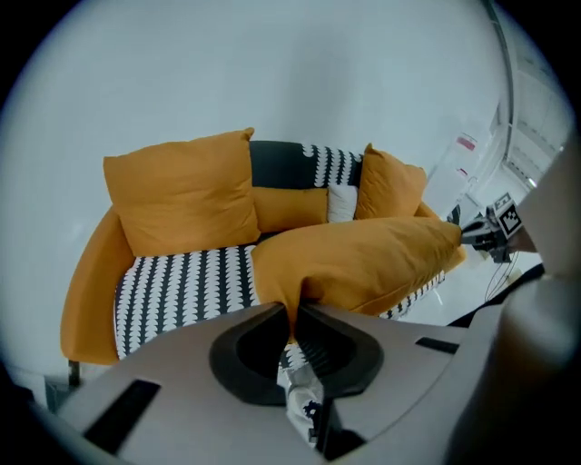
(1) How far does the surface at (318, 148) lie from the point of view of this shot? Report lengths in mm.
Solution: 522
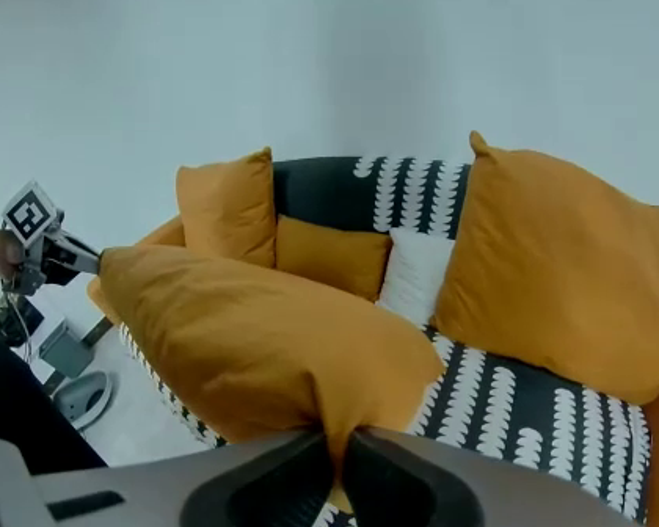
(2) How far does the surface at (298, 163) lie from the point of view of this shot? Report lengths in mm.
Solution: 684
